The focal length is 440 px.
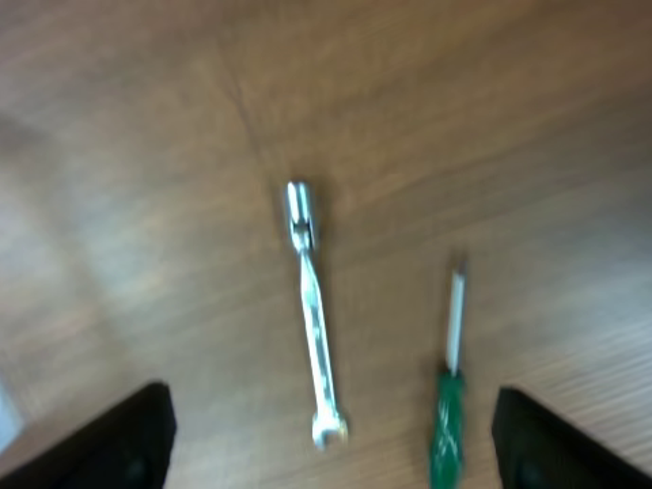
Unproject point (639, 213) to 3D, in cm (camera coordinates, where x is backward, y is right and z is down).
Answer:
(-21.9, 15.9, -1.5)

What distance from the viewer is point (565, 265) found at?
0.226 metres

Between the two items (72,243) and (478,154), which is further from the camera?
(72,243)

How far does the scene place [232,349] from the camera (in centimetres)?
24.6

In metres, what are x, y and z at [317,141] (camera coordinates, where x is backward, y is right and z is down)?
(-0.221, -0.004, -0.051)

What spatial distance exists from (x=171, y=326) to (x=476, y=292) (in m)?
0.167

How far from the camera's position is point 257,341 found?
244mm

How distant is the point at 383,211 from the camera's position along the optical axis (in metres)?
0.226

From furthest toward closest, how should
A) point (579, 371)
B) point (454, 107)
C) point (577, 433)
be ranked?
1. point (579, 371)
2. point (454, 107)
3. point (577, 433)

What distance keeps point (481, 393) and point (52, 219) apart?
0.252 meters

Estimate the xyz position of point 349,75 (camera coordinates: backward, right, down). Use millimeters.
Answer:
(-214, 12, -83)

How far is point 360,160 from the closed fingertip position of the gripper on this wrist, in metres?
0.149

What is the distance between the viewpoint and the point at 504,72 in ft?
0.689

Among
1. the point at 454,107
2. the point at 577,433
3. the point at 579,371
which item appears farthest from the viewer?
the point at 579,371

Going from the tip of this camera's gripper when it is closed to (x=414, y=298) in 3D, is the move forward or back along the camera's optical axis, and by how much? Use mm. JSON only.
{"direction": "forward", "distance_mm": 139}

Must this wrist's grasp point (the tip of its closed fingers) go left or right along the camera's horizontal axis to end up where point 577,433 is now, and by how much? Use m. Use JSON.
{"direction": "right", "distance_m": 0.039}

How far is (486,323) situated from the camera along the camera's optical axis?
0.769 feet

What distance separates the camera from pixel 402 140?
0.718ft

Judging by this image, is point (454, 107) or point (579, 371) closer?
point (454, 107)

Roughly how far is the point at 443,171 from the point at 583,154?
6.9cm

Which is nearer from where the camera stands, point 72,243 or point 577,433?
point 577,433

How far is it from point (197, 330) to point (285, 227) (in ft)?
0.252

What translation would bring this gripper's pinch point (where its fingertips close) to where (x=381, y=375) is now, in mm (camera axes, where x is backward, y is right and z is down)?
(-149, 29, 38)

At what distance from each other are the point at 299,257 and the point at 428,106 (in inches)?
3.93

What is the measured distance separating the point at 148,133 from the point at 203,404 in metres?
0.152

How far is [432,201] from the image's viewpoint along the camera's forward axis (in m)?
0.224

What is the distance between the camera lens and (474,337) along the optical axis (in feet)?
0.776
